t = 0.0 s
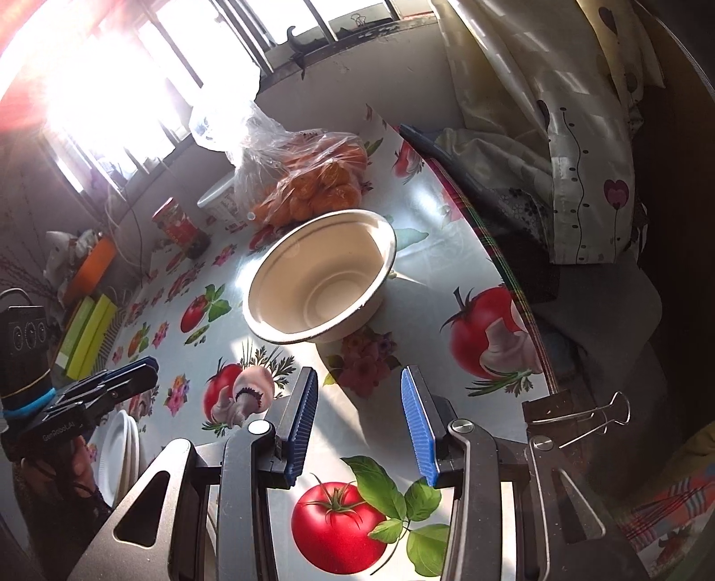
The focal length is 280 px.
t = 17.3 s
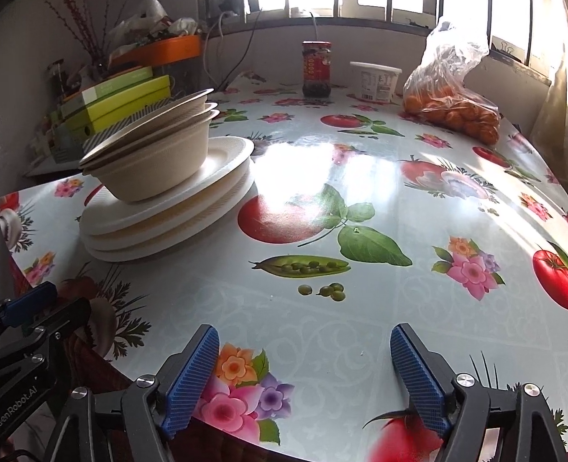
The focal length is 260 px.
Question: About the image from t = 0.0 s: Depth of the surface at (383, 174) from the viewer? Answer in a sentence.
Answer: Looking through the camera, the surface at (383, 174) is about 13.8 in away.

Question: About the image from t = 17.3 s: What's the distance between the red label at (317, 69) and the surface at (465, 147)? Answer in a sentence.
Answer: The straight-line distance between the red label at (317, 69) and the surface at (465, 147) is 13.6 in.

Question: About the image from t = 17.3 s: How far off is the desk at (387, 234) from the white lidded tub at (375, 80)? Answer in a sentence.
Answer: The direct distance between the white lidded tub at (375, 80) and the desk at (387, 234) works out to 17.7 in.

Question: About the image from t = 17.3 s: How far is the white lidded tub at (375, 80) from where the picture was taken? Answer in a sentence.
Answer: The camera is separated from the white lidded tub at (375, 80) by 18.0 in.

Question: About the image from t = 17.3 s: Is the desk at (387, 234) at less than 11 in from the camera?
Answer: yes

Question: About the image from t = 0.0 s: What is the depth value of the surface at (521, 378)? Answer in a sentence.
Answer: The range from the camera to the surface at (521, 378) is 5.5 in.

